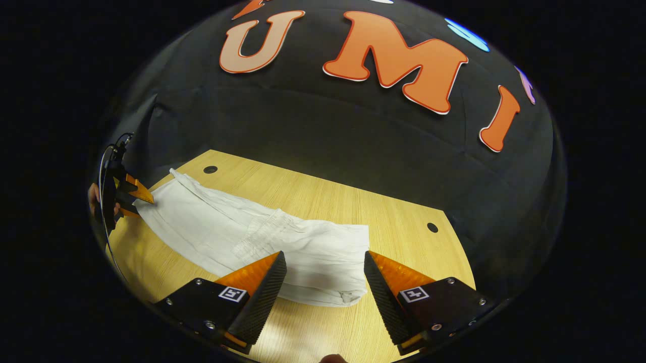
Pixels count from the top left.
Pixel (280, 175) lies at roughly 58.9 centimeters from the camera.
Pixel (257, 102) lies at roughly 42.6 centimeters from the camera.
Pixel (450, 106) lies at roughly 29.7 centimeters from the camera.
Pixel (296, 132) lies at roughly 49.3 centimeters from the camera.
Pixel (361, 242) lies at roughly 33.1 centimeters from the camera.
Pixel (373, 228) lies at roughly 45.3 centimeters from the camera.
